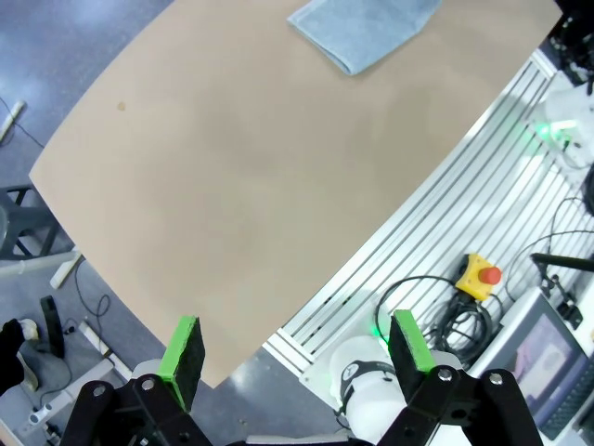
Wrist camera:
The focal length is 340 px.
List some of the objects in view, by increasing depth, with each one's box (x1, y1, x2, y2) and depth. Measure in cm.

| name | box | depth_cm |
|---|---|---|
| blue cloth | [288, 0, 441, 75] | 53.9 |
| gray stool | [0, 185, 59, 260] | 110.9 |

